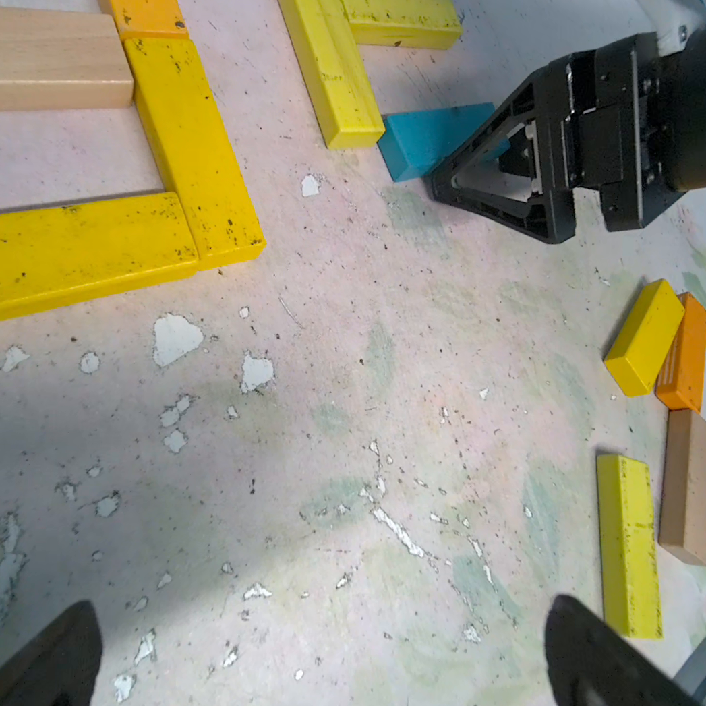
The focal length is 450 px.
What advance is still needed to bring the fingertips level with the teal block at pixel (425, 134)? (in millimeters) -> 203
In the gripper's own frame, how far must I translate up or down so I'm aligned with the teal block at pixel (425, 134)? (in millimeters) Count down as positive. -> -73
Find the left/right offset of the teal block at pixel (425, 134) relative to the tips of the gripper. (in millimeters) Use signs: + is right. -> 55
